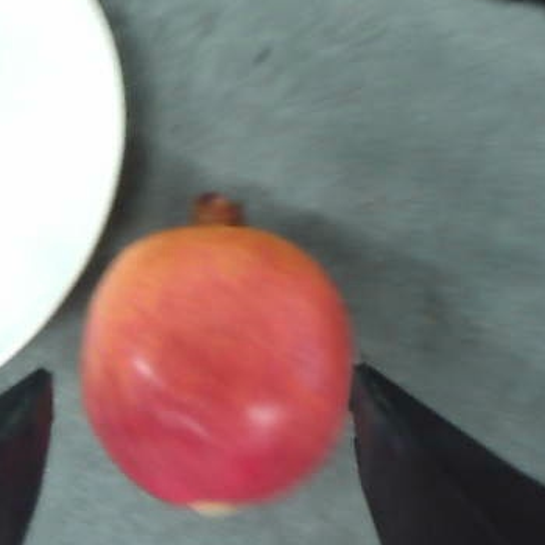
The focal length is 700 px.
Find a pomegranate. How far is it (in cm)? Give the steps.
Location: (215, 360)
Opposite edges: (135, 243), (297, 482)
Apparent size = sqrt((297 - 135)^2 + (482 - 243)^2) = 289 px
Actual size ≈ 7.6 cm
Distance from the camera = focal length * actual size / apparent size = 700 * 7.6 / 289 = 18.4 cm
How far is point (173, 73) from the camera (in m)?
0.27
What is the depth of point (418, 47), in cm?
25.5
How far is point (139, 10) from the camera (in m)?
0.27
